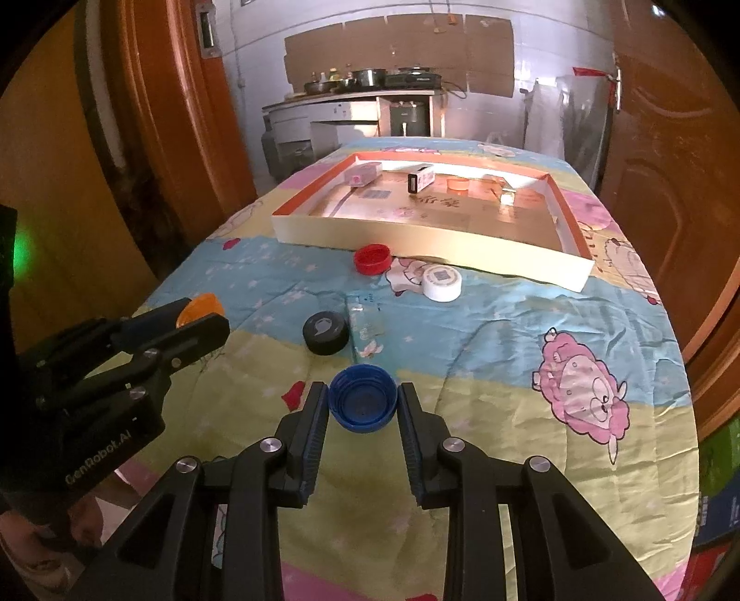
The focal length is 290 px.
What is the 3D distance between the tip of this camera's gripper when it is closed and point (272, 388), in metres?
0.070

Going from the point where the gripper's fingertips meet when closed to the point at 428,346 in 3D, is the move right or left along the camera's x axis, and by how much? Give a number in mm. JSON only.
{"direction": "right", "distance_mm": 39}

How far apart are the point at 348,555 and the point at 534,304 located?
20.1 centimetres

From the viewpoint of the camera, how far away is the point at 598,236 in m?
0.248

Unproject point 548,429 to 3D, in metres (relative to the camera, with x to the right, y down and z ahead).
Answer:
(0.102, 0.063, 0.125)

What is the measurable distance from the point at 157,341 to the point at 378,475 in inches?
4.85

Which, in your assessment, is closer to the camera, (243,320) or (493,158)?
(243,320)

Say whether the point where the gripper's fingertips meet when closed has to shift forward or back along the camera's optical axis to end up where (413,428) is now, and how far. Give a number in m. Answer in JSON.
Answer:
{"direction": "back", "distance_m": 0.040}

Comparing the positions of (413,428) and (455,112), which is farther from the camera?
(455,112)

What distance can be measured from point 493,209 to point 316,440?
0.302 m

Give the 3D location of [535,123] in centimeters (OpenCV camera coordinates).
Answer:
(85.5, -96.5, 98.9)

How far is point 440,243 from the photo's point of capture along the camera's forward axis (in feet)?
0.712

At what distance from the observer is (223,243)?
0.301 metres

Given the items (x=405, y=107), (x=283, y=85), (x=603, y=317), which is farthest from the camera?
(x=283, y=85)

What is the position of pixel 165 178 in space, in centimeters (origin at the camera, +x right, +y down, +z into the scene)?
(-24.2, -16.8, 25.4)

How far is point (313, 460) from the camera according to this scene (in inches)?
3.16

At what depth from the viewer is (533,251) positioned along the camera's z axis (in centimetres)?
18.6

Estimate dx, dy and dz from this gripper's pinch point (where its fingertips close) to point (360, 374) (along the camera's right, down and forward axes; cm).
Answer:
(-0.3, -1.1, -0.4)

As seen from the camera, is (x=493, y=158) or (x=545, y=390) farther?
(x=493, y=158)

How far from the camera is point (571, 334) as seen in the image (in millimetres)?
165

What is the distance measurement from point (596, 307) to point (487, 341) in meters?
0.113

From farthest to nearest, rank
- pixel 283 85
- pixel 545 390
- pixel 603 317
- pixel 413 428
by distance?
pixel 283 85
pixel 603 317
pixel 545 390
pixel 413 428

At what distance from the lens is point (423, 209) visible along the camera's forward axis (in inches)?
11.49

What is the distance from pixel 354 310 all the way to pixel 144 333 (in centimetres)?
13.6

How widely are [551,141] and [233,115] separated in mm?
1415

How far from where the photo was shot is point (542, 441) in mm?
122

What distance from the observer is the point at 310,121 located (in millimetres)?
1574
